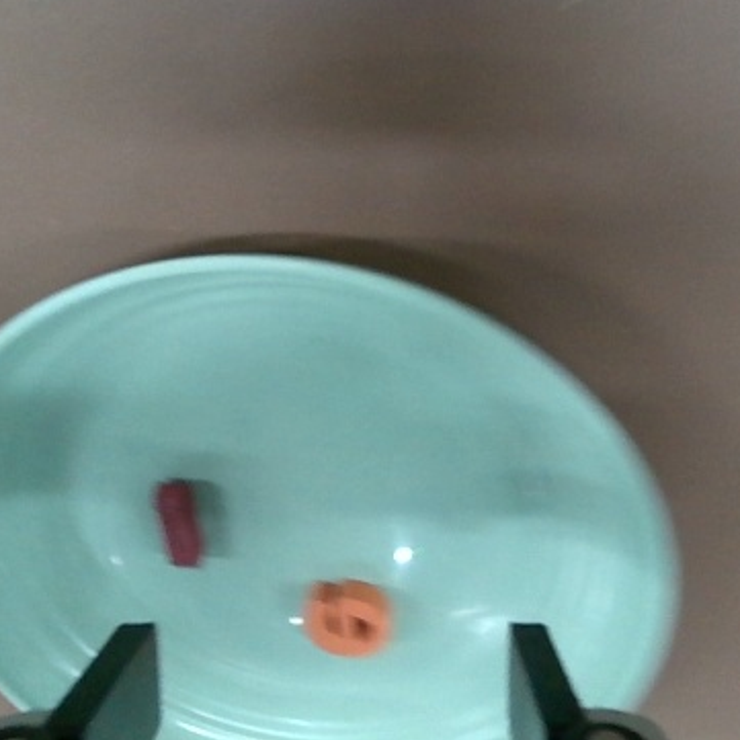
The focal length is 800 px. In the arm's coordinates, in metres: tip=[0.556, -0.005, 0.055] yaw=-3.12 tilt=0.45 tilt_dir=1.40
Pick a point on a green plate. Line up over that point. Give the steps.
Green plate: at (370, 433)
Spot straight below the gripper: (363, 481)
Offset right in the picture ≈ 0.002 m
Offset up in the picture ≈ 0.016 m
Picture right, in the arm's axes = (cos(yaw), sin(yaw)) = (cos(-3.12), sin(-3.12)) = (-1.000, -0.022)
Picture up, in the arm's axes = (-sin(yaw), cos(yaw)) = (0.022, -1.000)
Move = offset right * picture right + offset up * picture up = 0.002 * (-1.000, -0.022) + 0.016 * (0.022, -1.000) = (-0.002, -0.016) m
Target = tip + move = (0.556, -0.005) + (-0.002, -0.016) = (0.554, -0.021) m
Distance to move = sqrt((-0.002)^2 + (-0.016)^2) = 0.016 m
Lined up before moving (within 0.02 m)? 0.016 < 0.02, so yes
